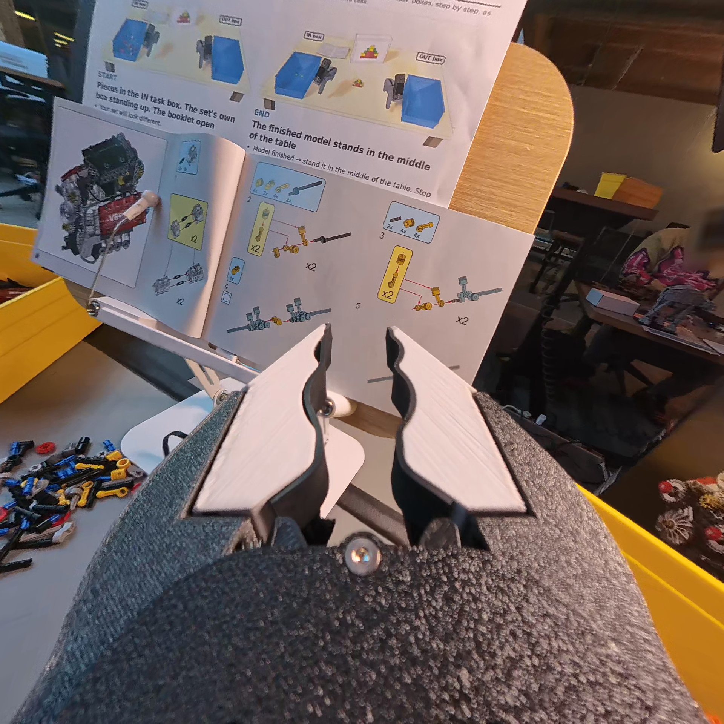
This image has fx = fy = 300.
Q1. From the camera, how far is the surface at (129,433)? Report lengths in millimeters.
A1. 323mm

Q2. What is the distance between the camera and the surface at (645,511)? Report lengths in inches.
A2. 11.0in

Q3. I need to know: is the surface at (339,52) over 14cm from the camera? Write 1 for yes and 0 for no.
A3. 1

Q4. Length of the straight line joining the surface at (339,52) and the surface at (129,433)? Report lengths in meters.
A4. 0.377m

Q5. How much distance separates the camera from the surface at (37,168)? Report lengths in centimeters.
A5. 277.4cm

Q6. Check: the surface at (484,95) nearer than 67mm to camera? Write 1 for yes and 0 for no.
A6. 0

